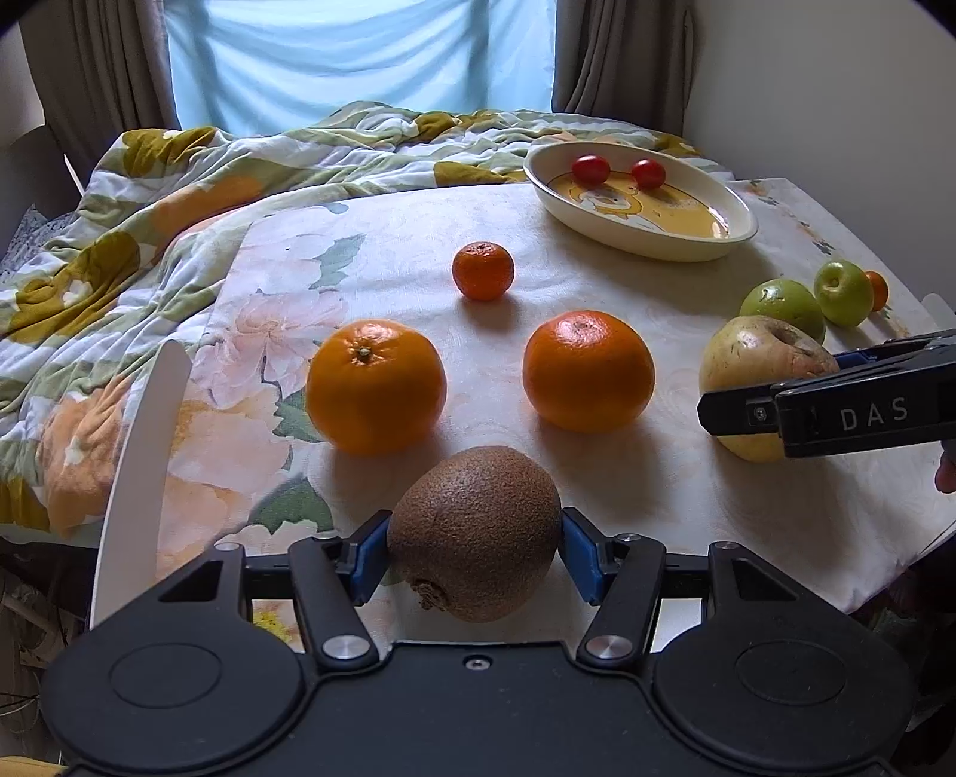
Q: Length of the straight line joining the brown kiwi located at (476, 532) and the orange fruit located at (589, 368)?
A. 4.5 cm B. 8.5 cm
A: B
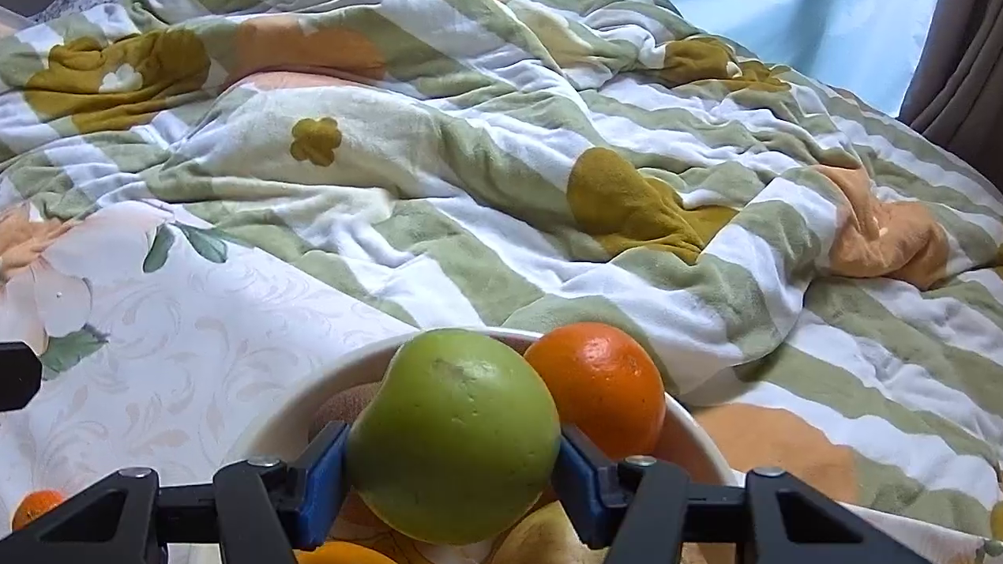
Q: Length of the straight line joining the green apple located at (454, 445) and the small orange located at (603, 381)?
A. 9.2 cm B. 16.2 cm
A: A
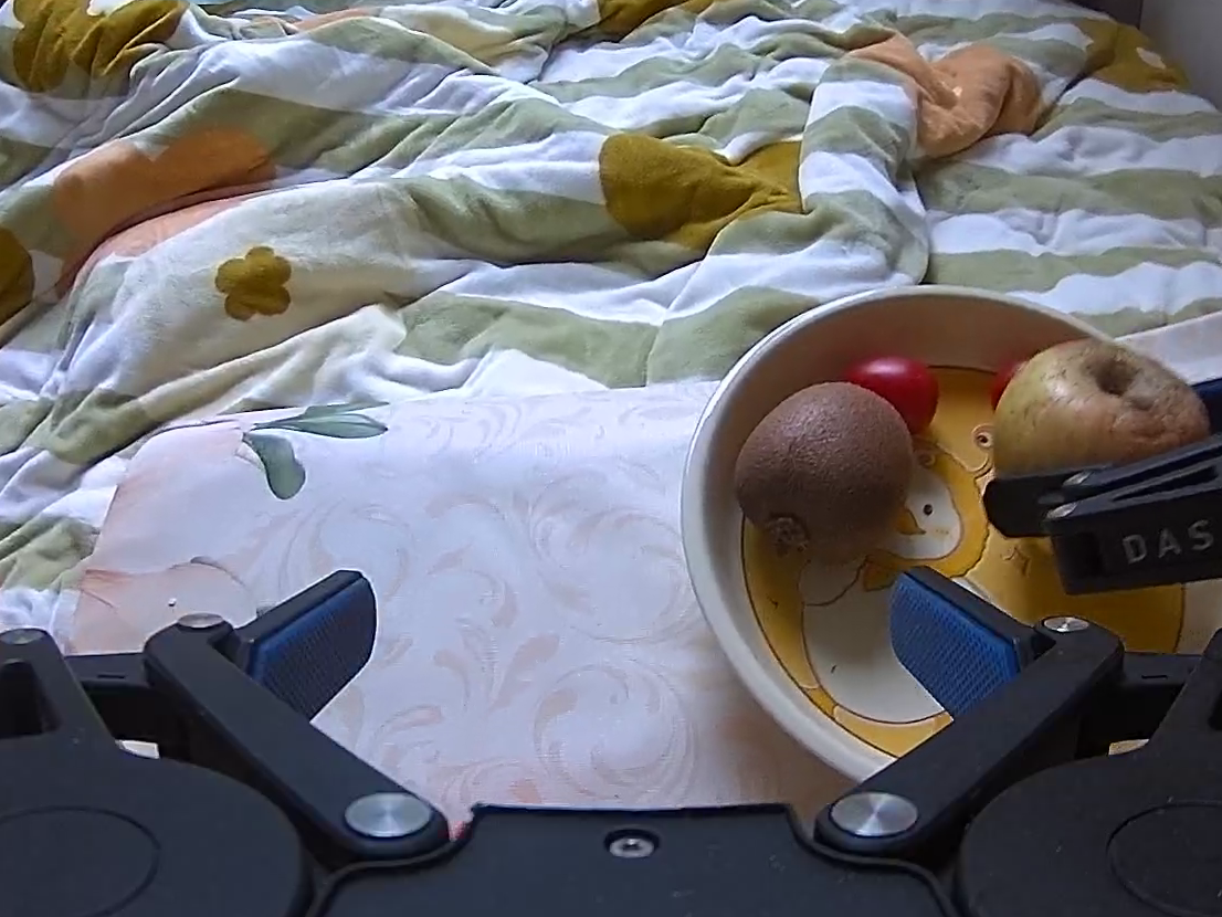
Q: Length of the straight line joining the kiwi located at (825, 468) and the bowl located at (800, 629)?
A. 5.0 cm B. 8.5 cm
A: A
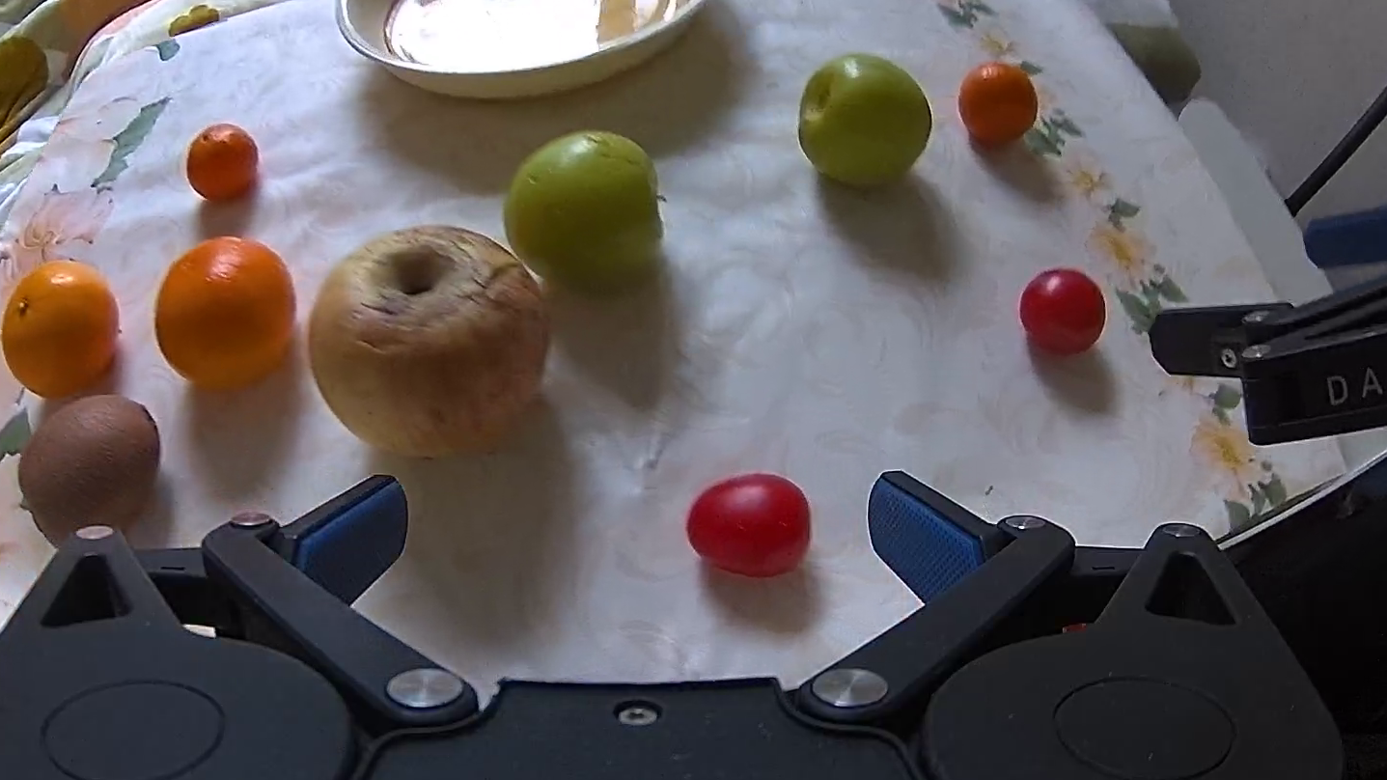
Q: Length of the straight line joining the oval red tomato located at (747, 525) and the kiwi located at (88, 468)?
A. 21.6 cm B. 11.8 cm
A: A
